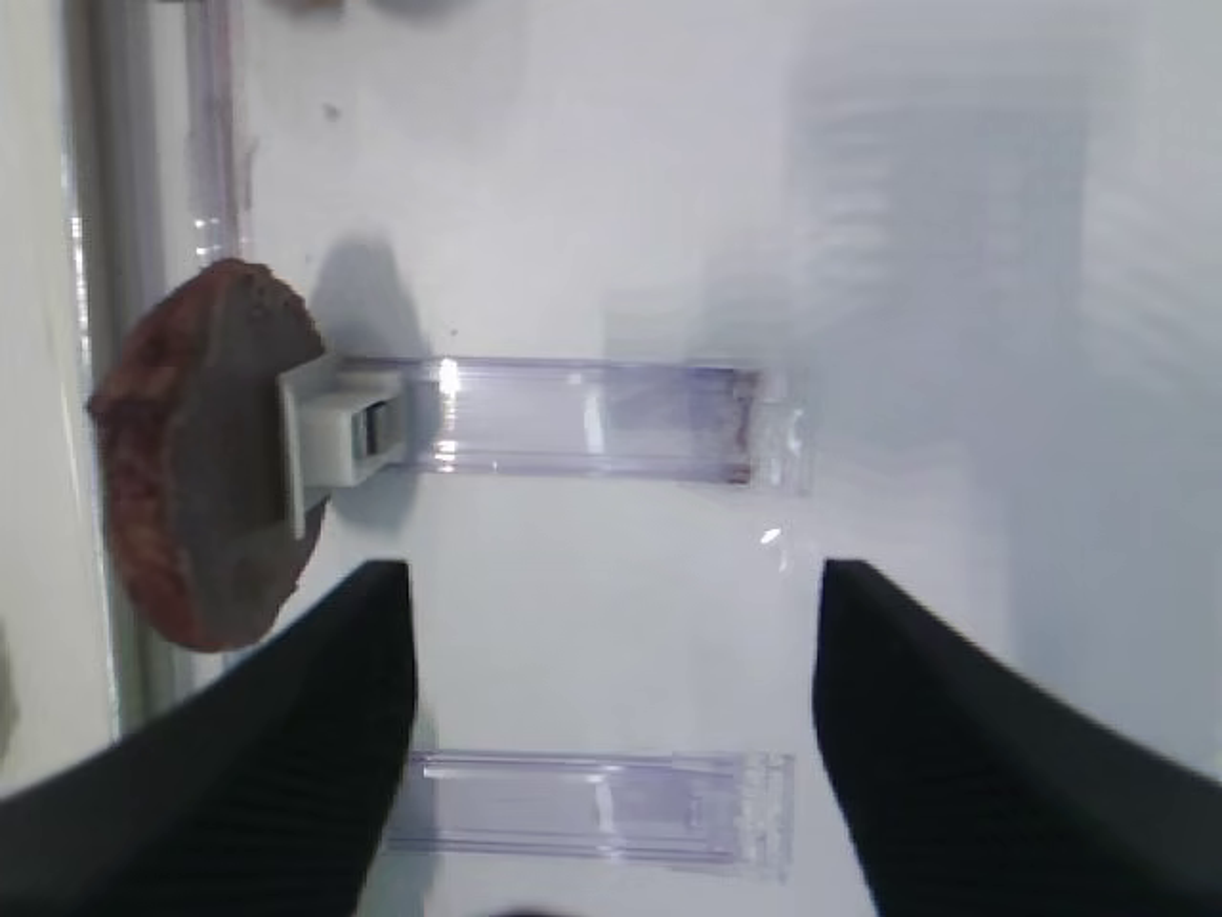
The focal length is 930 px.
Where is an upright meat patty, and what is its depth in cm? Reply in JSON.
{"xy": [199, 459], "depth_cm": 19.4}
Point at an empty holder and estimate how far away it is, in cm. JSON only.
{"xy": [592, 810], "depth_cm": 30.2}
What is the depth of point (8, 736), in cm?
30.8
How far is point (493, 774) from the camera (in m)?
0.302
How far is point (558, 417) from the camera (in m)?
0.273
